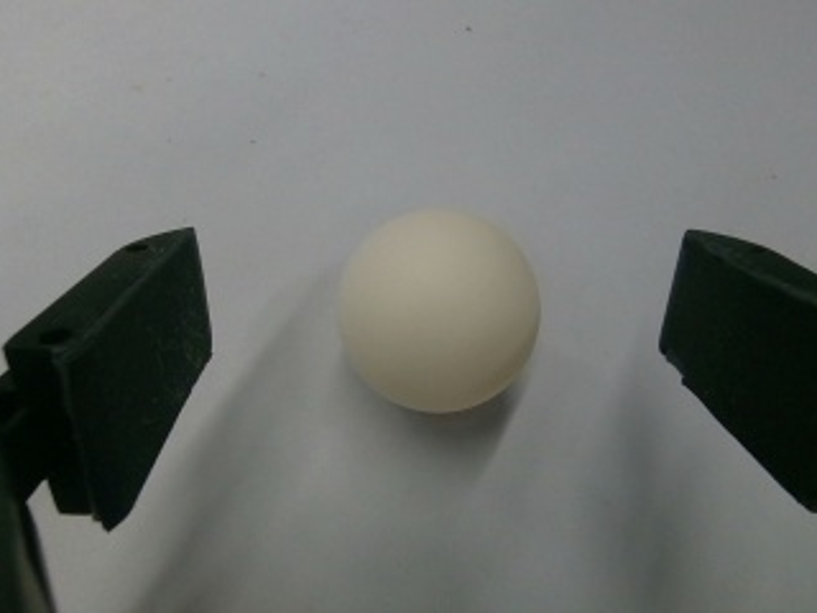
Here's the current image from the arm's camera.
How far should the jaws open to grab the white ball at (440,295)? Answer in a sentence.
Edge to edge, the white ball at (440,295) spans 3.7 cm.
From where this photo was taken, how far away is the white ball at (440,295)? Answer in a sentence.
The distance between the lens and the white ball at (440,295) is 9.4 cm.
